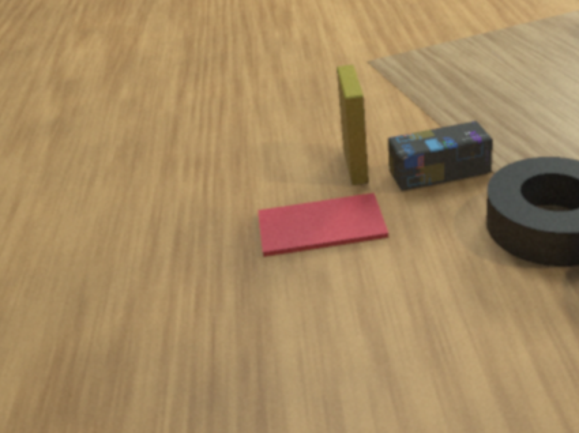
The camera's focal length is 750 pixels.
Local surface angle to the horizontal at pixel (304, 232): 0 deg
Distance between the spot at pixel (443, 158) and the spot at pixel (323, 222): 71 mm
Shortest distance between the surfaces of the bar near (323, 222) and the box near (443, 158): 14 mm
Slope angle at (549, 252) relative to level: 90 deg
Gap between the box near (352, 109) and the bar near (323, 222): 13 mm
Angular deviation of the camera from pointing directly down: 55 deg
